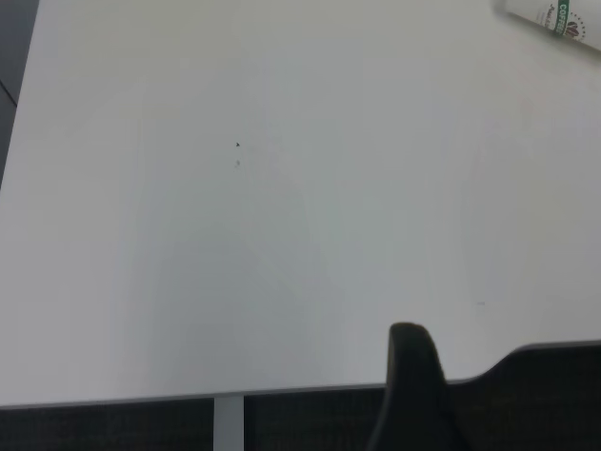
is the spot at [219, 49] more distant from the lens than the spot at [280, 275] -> yes
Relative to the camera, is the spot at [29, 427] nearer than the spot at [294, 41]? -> no
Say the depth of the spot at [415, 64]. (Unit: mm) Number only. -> 609
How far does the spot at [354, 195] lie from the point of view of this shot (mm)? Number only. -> 542
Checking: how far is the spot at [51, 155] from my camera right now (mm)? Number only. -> 570
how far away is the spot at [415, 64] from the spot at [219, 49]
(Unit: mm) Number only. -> 207
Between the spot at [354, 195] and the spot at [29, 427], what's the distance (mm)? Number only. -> 1095
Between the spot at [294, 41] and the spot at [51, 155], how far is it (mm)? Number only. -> 272
